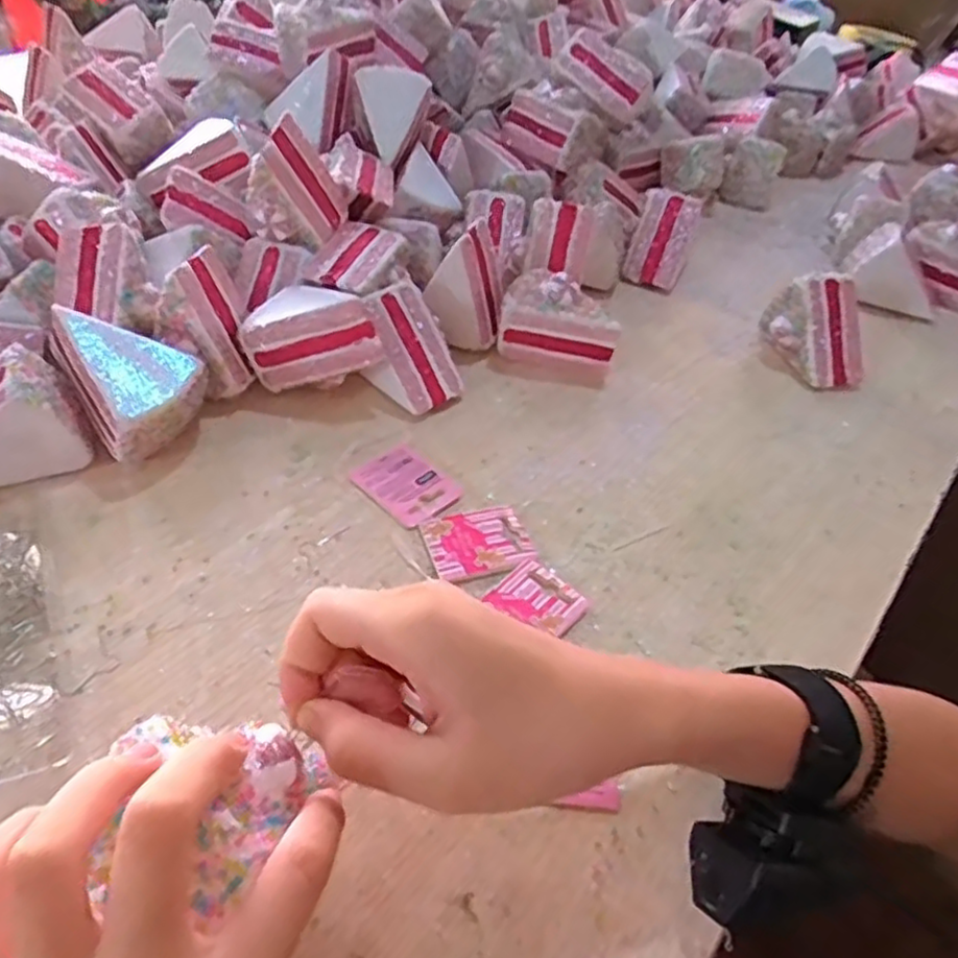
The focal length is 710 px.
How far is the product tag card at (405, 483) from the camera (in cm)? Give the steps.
Edges: (375, 458), (439, 514)
Real span ≈ 5.3 cm
Apparent span = √((439 − 375)² + (514 − 458)²) = 85 px
Distance from the camera = focal length × real span ÷ apparent span = 710 × 5.3 ÷ 85 = 44.3 cm
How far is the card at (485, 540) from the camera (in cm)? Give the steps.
Edges: (428, 555), (526, 532)
Real span ≈ 5.8 cm
Apparent span = √((526 − 428)² + (555 − 532)²) = 101 px
Distance from the camera = focal length × real span ÷ apparent span = 710 × 5.8 ÷ 101 = 40.8 cm
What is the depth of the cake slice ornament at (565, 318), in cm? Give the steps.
Edges: (501, 306), (619, 338)
Real span ≈ 9.3 cm
Apparent span = √((619 − 501)² + (338 − 306)²) = 122 px
Distance from the camera = focal length × real span ÷ apparent span = 710 × 9.3 ÷ 122 = 54.1 cm
